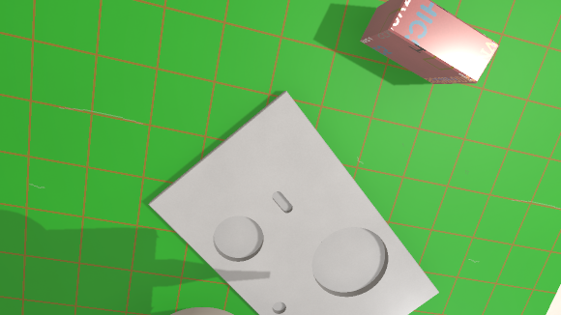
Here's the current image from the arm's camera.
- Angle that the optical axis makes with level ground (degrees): 77°
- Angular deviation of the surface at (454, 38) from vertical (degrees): 90°
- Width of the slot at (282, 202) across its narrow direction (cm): 0.6 cm
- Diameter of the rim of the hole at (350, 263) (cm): 5.0 cm
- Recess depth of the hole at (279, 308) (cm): 0.3 cm
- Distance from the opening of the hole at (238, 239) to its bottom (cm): 0.5 cm
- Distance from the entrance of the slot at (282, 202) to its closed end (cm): 0.3 cm
